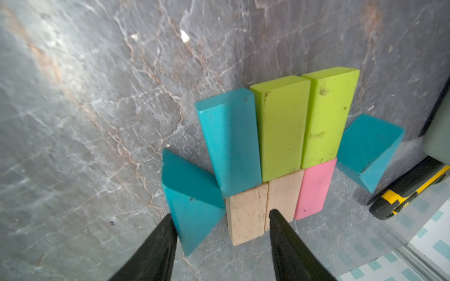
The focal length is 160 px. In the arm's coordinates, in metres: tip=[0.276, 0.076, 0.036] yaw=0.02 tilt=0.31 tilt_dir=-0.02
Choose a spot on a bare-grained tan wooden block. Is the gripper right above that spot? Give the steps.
Bare-grained tan wooden block: at (246, 205)
Where the gripper would land: (211, 191)
Gap right in the picture ~ 0.023 m
Gap up in the picture ~ -0.005 m
Picture right, in the arm's axes = (cos(yaw), sin(yaw)) = (cos(0.02), sin(0.02)) = (1.000, 0.020)
Picture up, in the arm's axes = (-sin(yaw), cos(yaw)) = (-0.020, 1.000)
Move = gap right * picture right + gap up * picture up = 0.023 * (1.000, 0.020) + (-0.005) * (-0.020, 1.000) = (0.023, -0.005) m
Target = tip + move = (0.276, 0.076) + (0.023, -0.005) = (0.299, 0.071) m
Distance to move = sqrt(0.023**2 + (-0.005)**2) = 0.024 m
Lined up (within 0.02 m)? 0.024 >= 0.02, so no
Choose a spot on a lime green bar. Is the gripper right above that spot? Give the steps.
Lime green bar: at (333, 82)
Where the gripper would land: (211, 191)
Gap right in the picture ~ 0.068 m
Gap up in the picture ~ 0.073 m
Picture right, in the arm's axes = (cos(yaw), sin(yaw)) = (cos(0.02), sin(0.02)) = (1.000, 0.020)
Picture up, in the arm's axes = (-sin(yaw), cos(yaw)) = (-0.020, 1.000)
Move = gap right * picture right + gap up * picture up = 0.068 * (1.000, 0.020) + 0.073 * (-0.020, 1.000) = (0.067, 0.074) m
Target = tip + move = (0.276, 0.076) + (0.067, 0.074) = (0.343, 0.150) m
Distance to move = sqrt(0.067**2 + 0.074**2) = 0.100 m
Lined up (within 0.02 m)? 0.100 >= 0.02, so no
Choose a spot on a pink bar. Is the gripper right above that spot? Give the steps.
Pink bar: at (317, 176)
Where the gripper would land: (211, 191)
Gap right in the picture ~ 0.083 m
Gap up in the picture ~ 0.005 m
Picture right, in the arm's axes = (cos(yaw), sin(yaw)) = (cos(0.02), sin(0.02)) = (1.000, 0.020)
Picture up, in the arm's axes = (-sin(yaw), cos(yaw)) = (-0.020, 1.000)
Move = gap right * picture right + gap up * picture up = 0.083 * (1.000, 0.020) + 0.005 * (-0.020, 1.000) = (0.083, 0.007) m
Target = tip + move = (0.276, 0.076) + (0.083, 0.007) = (0.359, 0.083) m
Distance to move = sqrt(0.083**2 + 0.007**2) = 0.083 m
Lined up (within 0.02 m)? 0.083 >= 0.02, so no
